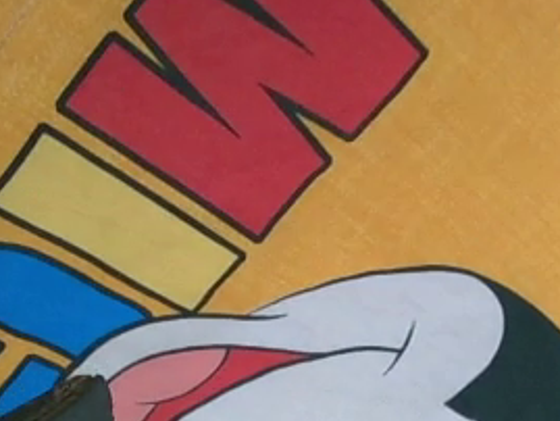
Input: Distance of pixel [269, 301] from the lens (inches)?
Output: about 10.4 inches
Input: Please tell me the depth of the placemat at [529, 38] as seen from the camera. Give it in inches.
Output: about 9.6 inches
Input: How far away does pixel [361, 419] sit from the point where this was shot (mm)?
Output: about 307 millimeters
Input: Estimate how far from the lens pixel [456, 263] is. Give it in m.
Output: about 0.282 meters
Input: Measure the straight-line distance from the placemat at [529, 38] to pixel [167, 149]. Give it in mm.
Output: about 112 millimeters
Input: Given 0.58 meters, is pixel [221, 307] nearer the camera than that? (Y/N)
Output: Y
